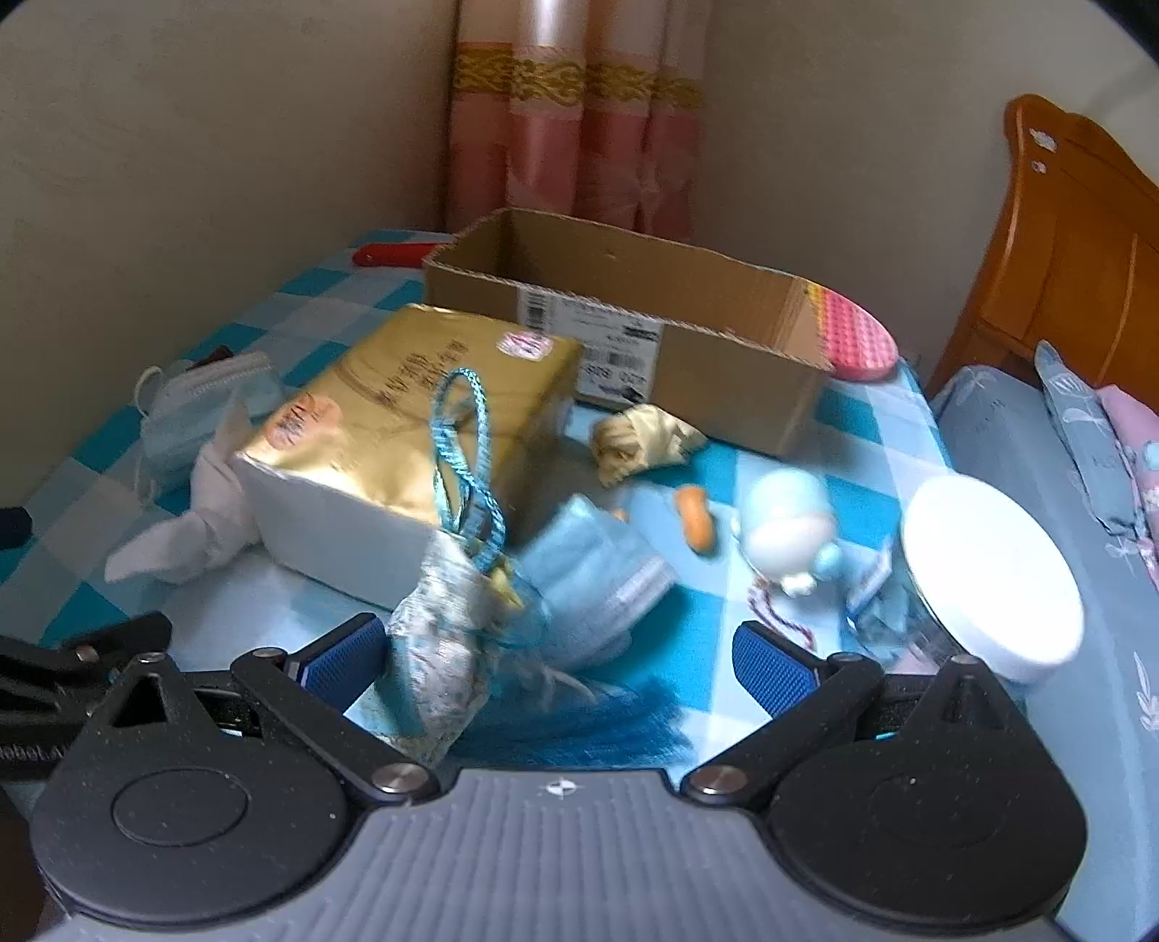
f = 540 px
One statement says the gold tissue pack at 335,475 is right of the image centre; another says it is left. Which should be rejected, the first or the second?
the first
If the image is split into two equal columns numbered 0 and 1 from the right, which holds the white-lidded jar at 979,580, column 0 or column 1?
column 0
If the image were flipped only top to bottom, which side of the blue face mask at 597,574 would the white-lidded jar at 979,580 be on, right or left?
right
